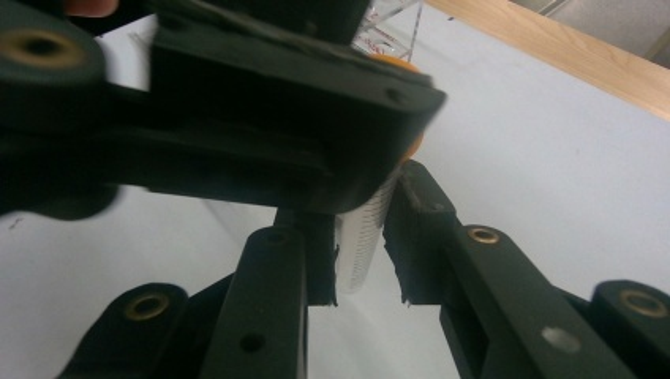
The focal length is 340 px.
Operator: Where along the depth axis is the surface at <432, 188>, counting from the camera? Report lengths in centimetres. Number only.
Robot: 8.5
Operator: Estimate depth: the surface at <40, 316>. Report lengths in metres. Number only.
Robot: 0.173
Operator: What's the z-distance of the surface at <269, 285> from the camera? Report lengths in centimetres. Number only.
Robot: 6.0
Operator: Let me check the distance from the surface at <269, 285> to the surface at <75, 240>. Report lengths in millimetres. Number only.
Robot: 193
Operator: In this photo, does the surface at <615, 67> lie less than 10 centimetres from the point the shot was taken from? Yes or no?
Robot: no
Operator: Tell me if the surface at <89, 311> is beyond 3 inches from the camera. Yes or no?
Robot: yes
